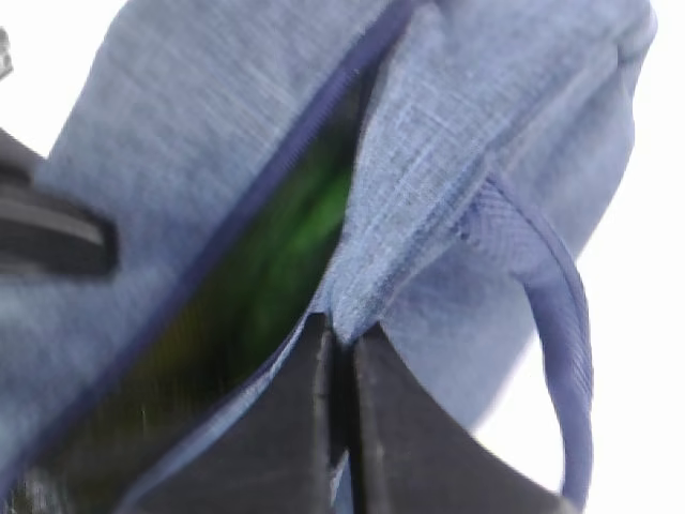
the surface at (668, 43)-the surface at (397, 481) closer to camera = the surface at (397, 481)
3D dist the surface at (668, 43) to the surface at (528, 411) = 10 in
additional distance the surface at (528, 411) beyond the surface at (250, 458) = 9 in
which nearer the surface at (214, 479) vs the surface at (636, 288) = the surface at (214, 479)
